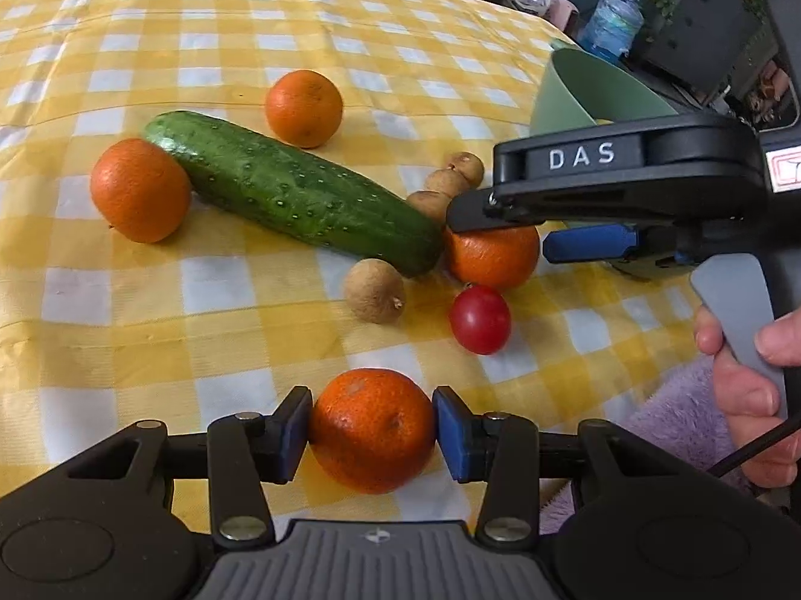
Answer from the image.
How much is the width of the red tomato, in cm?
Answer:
Somewhere near 2.9 centimeters.
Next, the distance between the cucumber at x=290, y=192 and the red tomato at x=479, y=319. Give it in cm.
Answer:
About 9.6 centimeters.
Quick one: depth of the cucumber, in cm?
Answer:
The depth is 18.1 centimeters.
